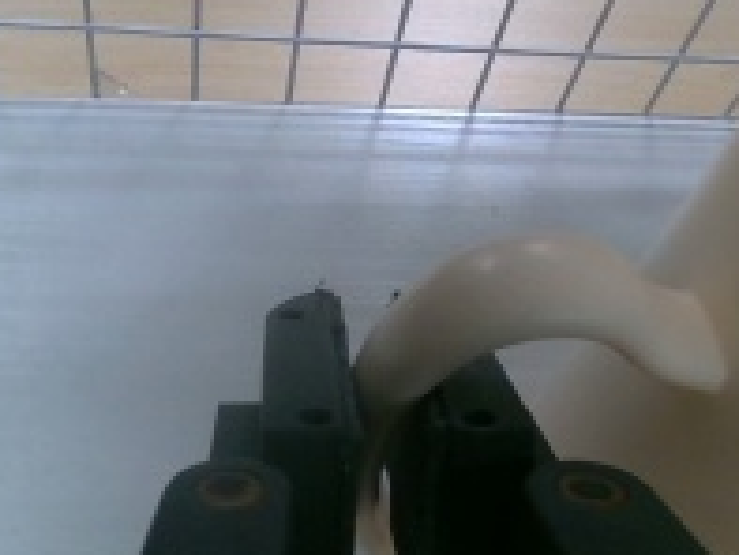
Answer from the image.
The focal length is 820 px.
Prompt: depth of the ribbed shelf floor near [54, 350]
1) 4 in
2) 6 in
Response: 2

Prompt: Find the depth of the spot at [489, 118].
1) 14 in
2) 9 in
3) 6 in
Response: 2

Prompt: Depth comparison between the spot at [549, 541] and the spot at [50, 538]: which is farther?
1) the spot at [50, 538]
2) the spot at [549, 541]
Response: 1

Prompt: Tell me whether the spot at [275, 140] is closer to the camera than the spot at [241, 279].
1) No
2) Yes
Response: 1

Prompt: depth from camera for the spot at [313, 530]
1) 2 in
2) 3 in
Response: 2

Prompt: Judge whether the spot at [564, 515] lies more than 1 in away from the camera.
1) No
2) Yes
Response: 2

Prompt: Roughly how far is the spot at [241, 279] from the spot at [275, 140] in the actual scene?
1) 1 in
2) 2 in
Response: 2

Prompt: Taking depth into account, what's the distance between the spot at [549, 541] and the ribbed shelf floor near [54, 350]?
1) 3 in
2) 5 in
3) 2 in
4) 1 in
Response: 2

